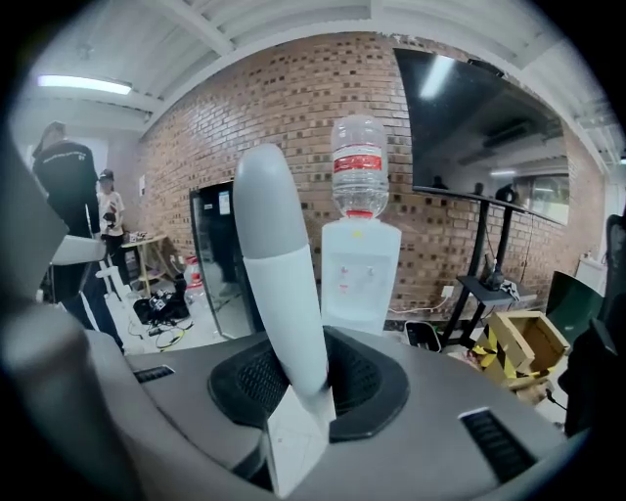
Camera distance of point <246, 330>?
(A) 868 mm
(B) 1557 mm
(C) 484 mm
A
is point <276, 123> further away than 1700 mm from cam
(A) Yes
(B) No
B
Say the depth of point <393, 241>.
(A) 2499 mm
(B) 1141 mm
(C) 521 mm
C
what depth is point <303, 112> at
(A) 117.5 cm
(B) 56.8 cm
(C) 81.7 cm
C
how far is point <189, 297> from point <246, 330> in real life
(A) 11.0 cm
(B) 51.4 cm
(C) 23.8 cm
B
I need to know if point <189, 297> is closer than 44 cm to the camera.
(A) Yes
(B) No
B
